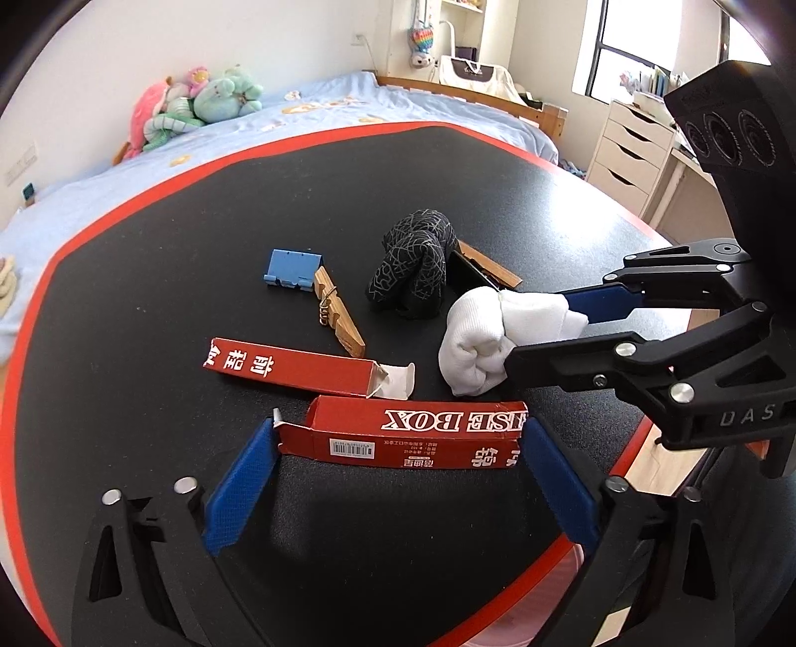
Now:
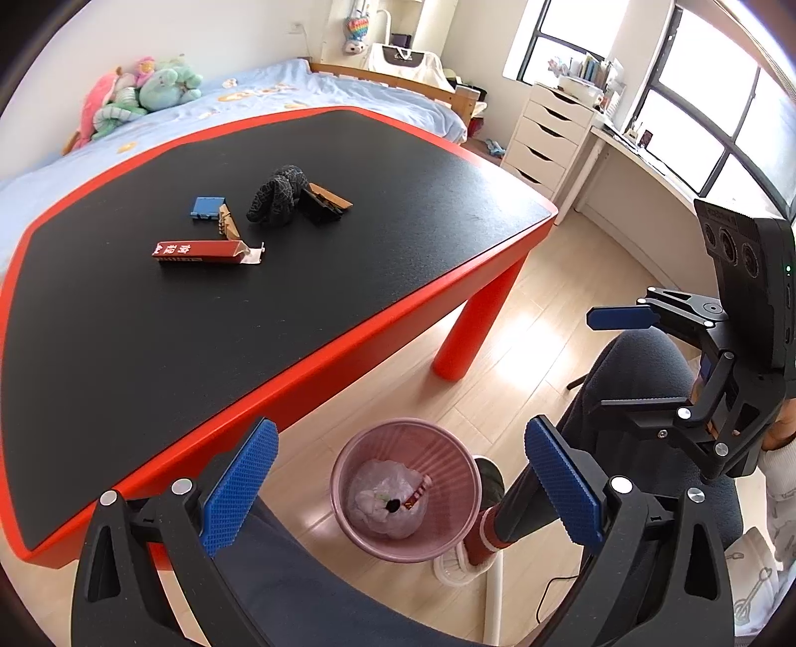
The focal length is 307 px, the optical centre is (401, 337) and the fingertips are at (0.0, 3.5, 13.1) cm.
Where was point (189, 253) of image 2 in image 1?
[272, 378]
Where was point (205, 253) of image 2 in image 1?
[304, 383]
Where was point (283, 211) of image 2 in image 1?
[434, 296]
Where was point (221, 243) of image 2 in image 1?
[336, 362]
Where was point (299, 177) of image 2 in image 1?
[448, 233]
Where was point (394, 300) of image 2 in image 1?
[614, 459]
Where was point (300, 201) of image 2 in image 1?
[449, 272]
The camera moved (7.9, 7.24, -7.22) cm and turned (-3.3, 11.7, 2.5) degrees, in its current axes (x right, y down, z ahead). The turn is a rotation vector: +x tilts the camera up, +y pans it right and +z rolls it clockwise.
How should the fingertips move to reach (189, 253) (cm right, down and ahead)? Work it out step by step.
Match in image 1: (272, 378)
Lens distortion: too large to triangulate
Depth by eye ≈ 17.5 cm
Right of the camera ≈ -15.1 cm
Down from the camera ≈ -6.0 cm
From the fingertips = (right, down, depth) - fingertips = (-15.1, -6.0, 17.5) - (0.0, 3.5, 13.1) = (-15.1, -9.5, 4.4) cm
Between the fingers? no
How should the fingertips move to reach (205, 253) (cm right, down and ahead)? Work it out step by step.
Match in image 1: (304, 383)
Lens distortion: too large to triangulate
Depth by eye ≈ 17.8 cm
Right of the camera ≈ -13.8 cm
Down from the camera ≈ -5.9 cm
From the fingertips = (right, down, depth) - fingertips = (-13.8, -5.9, 17.8) - (0.0, 3.5, 13.1) = (-13.8, -9.4, 4.7) cm
Between the fingers? no
